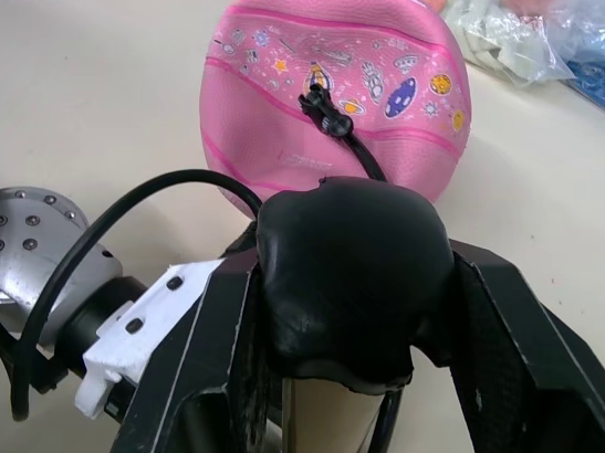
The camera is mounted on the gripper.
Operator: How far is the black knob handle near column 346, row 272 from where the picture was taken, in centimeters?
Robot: About 7.3 cm.
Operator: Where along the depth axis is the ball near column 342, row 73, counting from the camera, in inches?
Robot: That's 10.4 in.
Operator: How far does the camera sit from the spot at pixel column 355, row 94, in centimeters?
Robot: Roughly 26.3 cm from the viewpoint.
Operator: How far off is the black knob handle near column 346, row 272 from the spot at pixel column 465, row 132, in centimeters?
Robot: About 19.8 cm, straight-line.
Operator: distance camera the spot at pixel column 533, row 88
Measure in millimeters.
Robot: Maybe 495 mm.
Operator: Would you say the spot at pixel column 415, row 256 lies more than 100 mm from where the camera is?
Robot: No
